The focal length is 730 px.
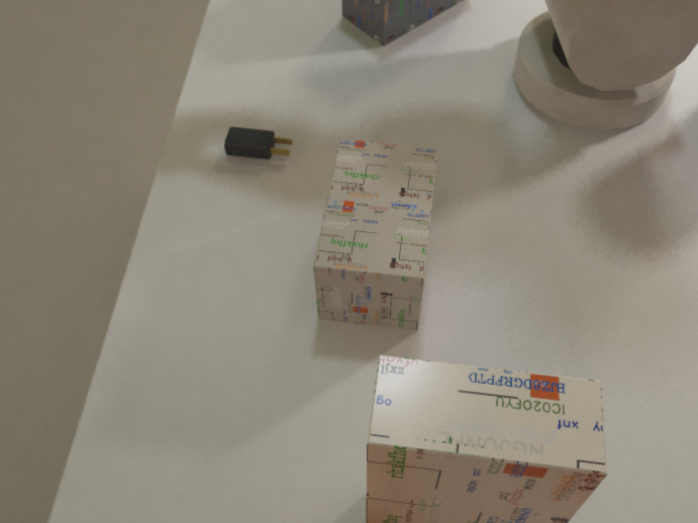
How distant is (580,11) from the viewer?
0.56 metres

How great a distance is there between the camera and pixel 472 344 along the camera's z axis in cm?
52.9

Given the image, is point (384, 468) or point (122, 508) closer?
point (384, 468)

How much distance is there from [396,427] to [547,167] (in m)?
0.39

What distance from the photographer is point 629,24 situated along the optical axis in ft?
1.85

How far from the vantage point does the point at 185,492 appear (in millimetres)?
473

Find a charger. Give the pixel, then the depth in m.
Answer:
(254, 143), 0.621 m

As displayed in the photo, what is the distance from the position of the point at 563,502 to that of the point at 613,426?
0.617 feet

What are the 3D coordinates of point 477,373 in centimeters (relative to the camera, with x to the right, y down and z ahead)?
(5.5, 4.8, 31.5)

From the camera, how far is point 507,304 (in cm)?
54.8

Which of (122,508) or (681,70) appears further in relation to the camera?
(681,70)

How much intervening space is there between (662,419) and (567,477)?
233 mm

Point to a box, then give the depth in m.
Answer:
(376, 234), 0.499 m

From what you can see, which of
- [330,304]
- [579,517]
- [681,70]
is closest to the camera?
[579,517]

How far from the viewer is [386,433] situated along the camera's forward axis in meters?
0.30

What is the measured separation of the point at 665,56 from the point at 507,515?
1.381 ft

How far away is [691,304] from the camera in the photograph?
54.5 centimetres

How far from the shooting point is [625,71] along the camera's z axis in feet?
1.98

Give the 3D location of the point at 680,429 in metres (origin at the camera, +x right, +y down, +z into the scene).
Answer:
(0.223, 0.113, 0.490)
